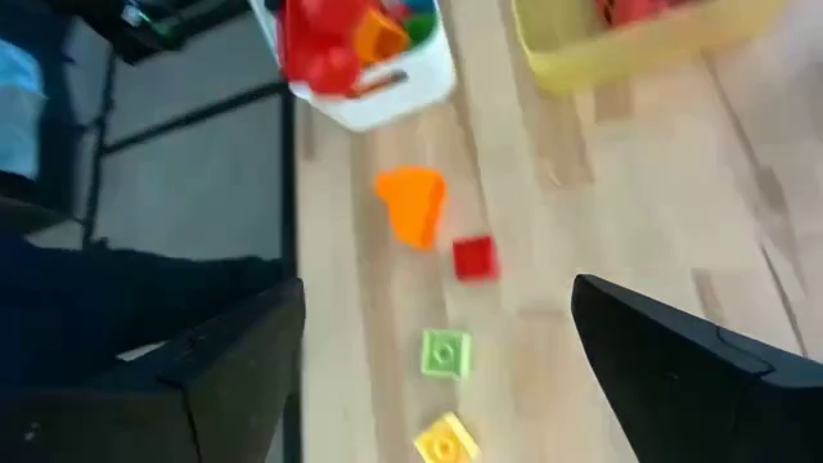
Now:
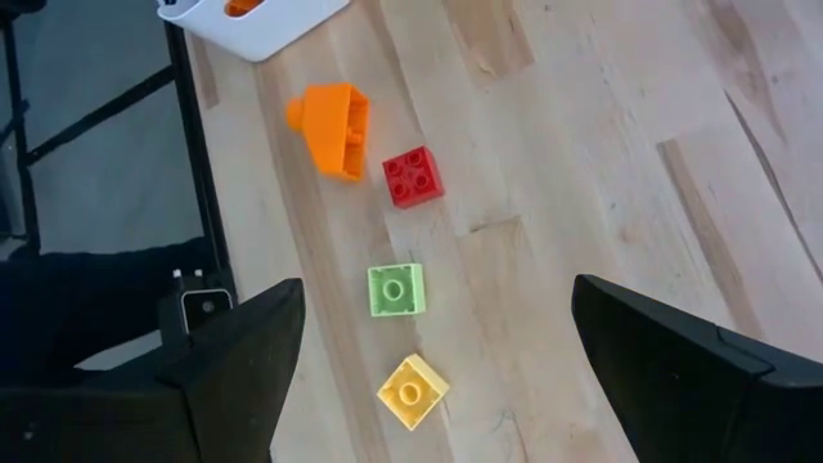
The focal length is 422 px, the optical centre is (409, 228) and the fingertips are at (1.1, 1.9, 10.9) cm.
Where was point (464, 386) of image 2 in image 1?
[493, 453]
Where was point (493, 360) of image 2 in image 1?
[521, 434]
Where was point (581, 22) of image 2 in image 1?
[640, 158]
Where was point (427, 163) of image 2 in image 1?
[490, 250]
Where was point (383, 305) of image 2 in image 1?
[432, 364]
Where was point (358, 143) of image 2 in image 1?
[433, 218]
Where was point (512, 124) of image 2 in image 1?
[568, 230]
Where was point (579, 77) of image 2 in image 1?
[632, 203]
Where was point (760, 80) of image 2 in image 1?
[791, 238]
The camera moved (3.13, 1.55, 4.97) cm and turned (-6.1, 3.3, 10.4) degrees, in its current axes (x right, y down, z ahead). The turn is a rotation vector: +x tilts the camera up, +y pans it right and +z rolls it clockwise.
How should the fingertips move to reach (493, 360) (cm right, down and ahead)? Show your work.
Same point in image 1: (521, 434)
Lens distortion: small
Without the rotation = (521, 434) rotated by (6.1, -3.3, -10.4) degrees = (521, 359)
Disparity in x = 521 − 493 = 28 px
Pixels from centre = 521 − 409 = 112 px
Depth = (focal length × move right − pixels from centre × move ahead) / disparity = (422 × 3.13 − 112 × 4.97) / 28 = (1320.86 − 556.64) / 28 = 764.22 / 28 = 27.3 cm
Right of the camera = (x − centre x) × depth / focal length = (493 − 409) × 27.3 / 422 = 5.4 cm
Down from the camera = (y − centre y) × depth / focal length = (360 − 228) × 27.3 / 422 = 8.5 cm
Offset = (right, down, depth) − fingertips = (5.4, 8.5, 27.3) − (1.1, 1.9, 10.9) = (4.3, 6.6, 16.4) cm
Between the fingers? no
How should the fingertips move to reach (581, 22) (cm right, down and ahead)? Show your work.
Same point in image 1: (640, 158)
Lens distortion: small
Without the rotation = (640, 158) rotated by (6.1, -3.3, -10.4) degrees = (595, 75)
Disparity in y = 75 − 22 = 53 px
Pixels from centre = 75 − 228 = -153 px
Depth = (focal length × move down − pixels from centre × move ahead) / disparity = (422 × 1.55 − (-153) × 4.97) / 53 = (654.1 − (-760.41)) / 53 = 1414.51 / 53 = 26.7 cm
Right of the camera ≈ 11.0 cm
Down from the camera ≈ -13.2 cm
Offset = (right, down, depth) − fingertips = (11.0, -13.2, 26.7) − (1.1, 1.9, 10.9) = (9.9, -15.1, 15.8) cm
Between the fingers? no
